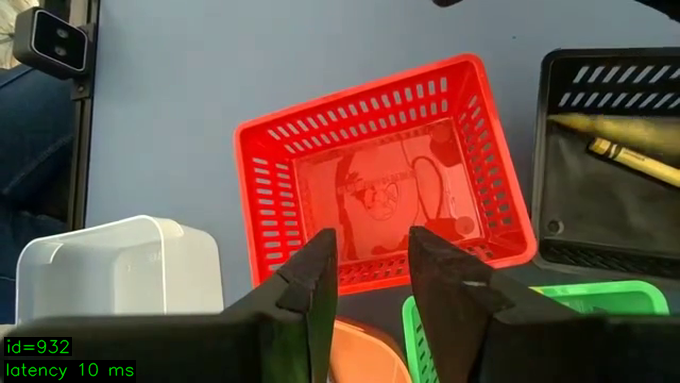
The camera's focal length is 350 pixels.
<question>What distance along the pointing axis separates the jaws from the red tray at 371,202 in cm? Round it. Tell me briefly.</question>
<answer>13 cm or so.</answer>
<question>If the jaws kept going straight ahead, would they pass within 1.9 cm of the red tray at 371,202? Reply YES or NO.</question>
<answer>NO</answer>
